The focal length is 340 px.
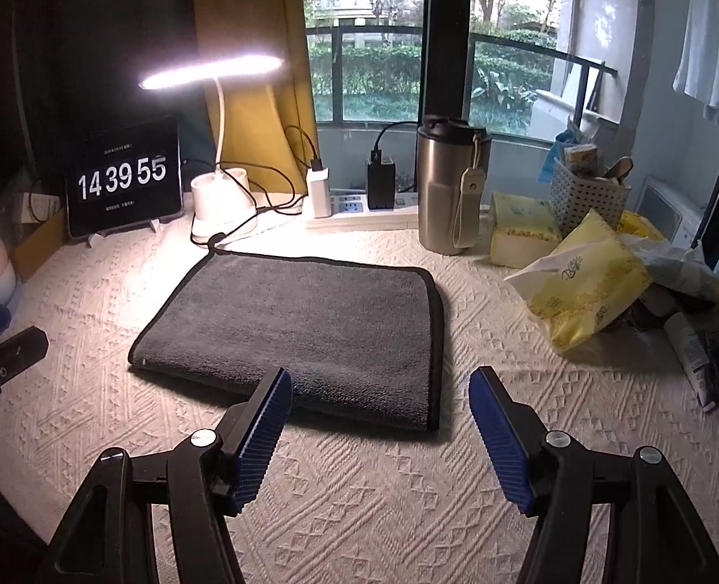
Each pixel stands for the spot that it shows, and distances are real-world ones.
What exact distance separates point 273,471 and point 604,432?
0.274 m

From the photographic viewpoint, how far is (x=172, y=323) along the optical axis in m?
0.325

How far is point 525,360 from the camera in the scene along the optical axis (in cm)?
29.1

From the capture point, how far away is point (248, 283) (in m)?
0.379

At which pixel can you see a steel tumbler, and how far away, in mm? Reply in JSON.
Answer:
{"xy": [451, 186], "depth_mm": 362}

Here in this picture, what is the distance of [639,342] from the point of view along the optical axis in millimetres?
283

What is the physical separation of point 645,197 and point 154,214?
2558 mm

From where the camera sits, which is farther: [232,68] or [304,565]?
[232,68]

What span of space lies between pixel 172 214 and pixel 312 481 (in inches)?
19.00

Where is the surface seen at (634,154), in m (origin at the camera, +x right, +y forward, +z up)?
(1.768, 1.522, 0.881)

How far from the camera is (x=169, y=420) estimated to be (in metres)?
0.251

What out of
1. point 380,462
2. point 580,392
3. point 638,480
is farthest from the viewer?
point 580,392

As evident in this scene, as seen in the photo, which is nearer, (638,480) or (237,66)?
(638,480)

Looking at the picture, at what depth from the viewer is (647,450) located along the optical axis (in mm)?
57

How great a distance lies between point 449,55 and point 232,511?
64.3 cm

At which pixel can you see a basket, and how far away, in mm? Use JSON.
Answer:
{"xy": [589, 197], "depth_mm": 366}

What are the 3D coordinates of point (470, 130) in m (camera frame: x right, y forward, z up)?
(0.119, 0.326, 0.177)

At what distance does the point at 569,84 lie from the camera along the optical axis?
5.309ft

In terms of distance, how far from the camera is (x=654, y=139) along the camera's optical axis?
139.9cm
